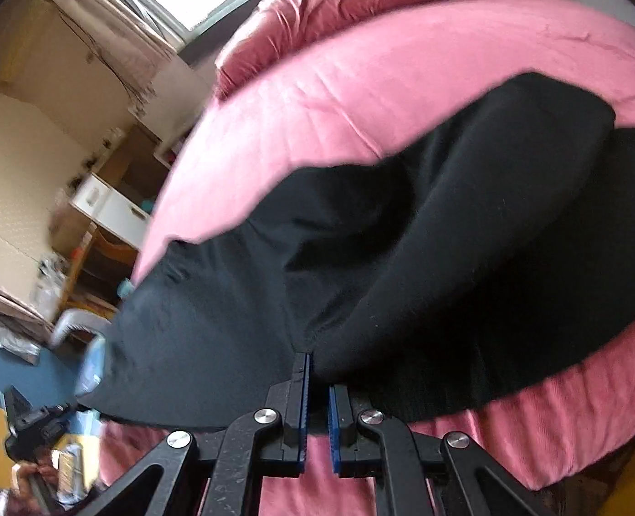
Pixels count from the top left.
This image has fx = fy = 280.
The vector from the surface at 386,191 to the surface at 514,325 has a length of 11 cm.
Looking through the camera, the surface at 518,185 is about 10 cm away.
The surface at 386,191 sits 18 cm from the camera.
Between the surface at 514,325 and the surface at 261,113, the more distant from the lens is the surface at 261,113.
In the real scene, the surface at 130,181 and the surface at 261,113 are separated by 201 cm, point to point.
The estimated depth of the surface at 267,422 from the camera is 7 cm.
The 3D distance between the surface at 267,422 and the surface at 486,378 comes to 10 cm.
